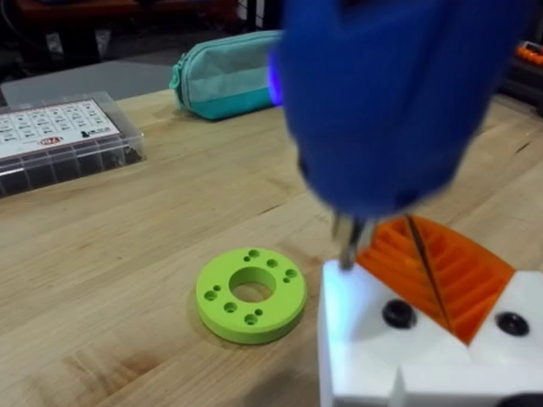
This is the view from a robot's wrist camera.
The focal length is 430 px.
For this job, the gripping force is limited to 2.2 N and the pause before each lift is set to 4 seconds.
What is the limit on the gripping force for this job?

2.2 N

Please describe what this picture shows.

A wooden work surface holds a green ring-shaped part with holes, a teal pouch and a clear compartment box, while a blurry blue object and a white and orange gripper appear close to the camera.

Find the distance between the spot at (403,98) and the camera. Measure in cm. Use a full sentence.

The camera sees the spot at (403,98) at a depth of 7.2 cm.

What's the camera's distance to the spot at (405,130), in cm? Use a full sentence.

The spot at (405,130) appears at a camera distance of 7.6 cm.

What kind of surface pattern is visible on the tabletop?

Wood grain

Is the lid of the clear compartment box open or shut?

The lid of the clear compartment box is shut.

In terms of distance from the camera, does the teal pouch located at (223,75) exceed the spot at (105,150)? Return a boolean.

true

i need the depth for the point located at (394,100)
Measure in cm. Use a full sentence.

From the lens, the point located at (394,100) is about 7.3 cm away.

